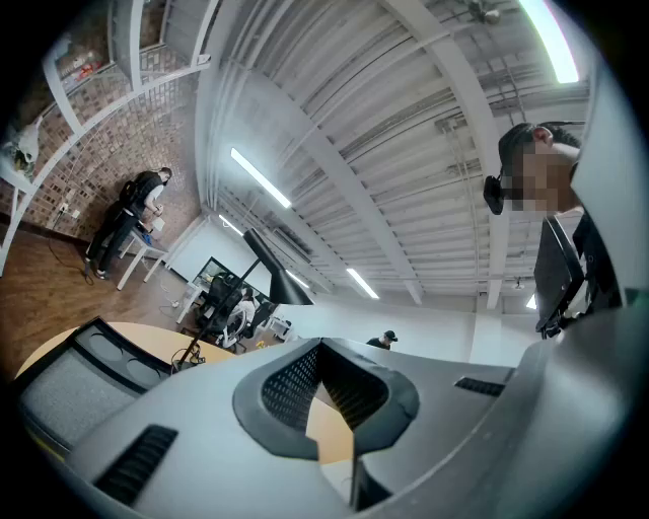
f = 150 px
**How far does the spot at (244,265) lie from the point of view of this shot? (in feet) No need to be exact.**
around 16 feet

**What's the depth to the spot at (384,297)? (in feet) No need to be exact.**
around 13 feet

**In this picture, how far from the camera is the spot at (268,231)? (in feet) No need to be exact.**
around 13 feet

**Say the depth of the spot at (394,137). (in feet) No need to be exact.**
around 4 feet

